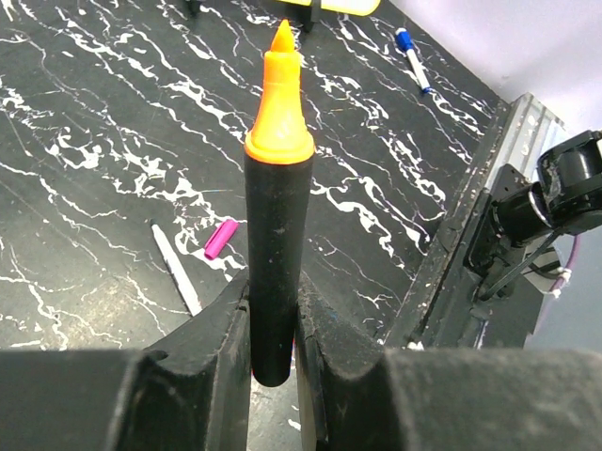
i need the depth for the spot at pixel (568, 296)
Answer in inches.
21.3
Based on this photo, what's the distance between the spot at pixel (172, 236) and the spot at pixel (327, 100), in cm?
26.3
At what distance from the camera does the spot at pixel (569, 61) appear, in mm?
634
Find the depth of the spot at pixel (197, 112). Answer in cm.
41.0
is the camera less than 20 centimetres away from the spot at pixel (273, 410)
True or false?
False
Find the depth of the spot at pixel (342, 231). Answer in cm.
42.8
